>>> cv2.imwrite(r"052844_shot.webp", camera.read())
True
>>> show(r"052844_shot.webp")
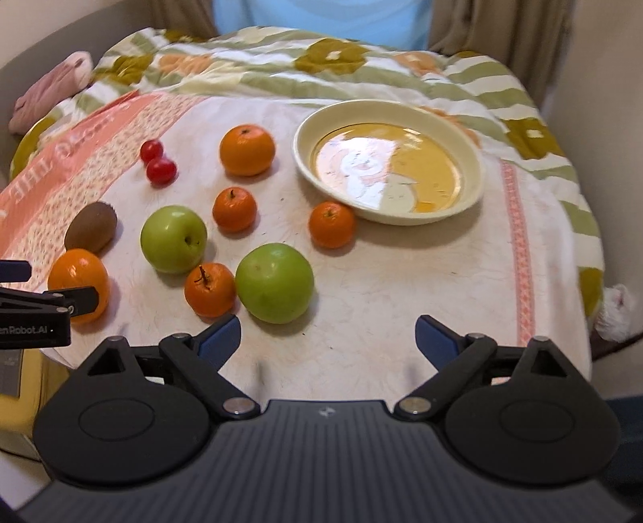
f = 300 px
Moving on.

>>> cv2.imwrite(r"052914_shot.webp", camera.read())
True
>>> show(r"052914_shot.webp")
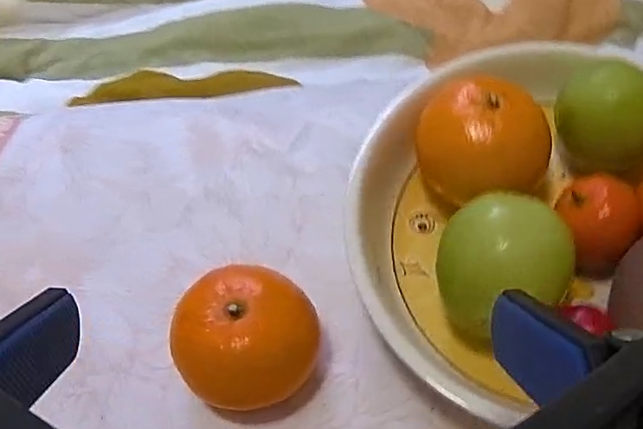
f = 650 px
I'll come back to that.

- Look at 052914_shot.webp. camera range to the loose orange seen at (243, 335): 22.5 centimeters
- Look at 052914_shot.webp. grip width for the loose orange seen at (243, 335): 5.7 centimeters
